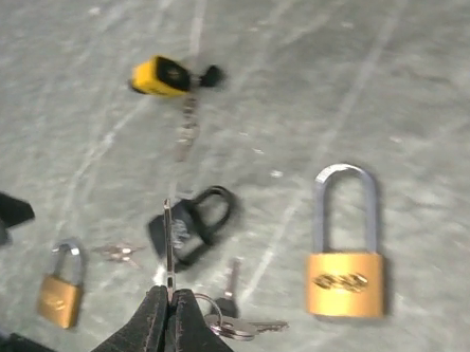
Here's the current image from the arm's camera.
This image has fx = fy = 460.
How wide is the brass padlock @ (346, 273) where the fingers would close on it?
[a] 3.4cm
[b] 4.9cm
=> b
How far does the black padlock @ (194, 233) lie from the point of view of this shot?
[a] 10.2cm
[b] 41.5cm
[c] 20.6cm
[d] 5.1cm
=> b
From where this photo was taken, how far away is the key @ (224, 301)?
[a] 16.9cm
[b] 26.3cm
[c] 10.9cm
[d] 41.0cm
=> d
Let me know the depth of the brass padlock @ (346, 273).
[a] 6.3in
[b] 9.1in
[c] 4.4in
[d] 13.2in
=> d
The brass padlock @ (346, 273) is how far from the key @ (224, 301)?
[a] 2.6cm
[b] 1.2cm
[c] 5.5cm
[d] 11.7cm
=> d
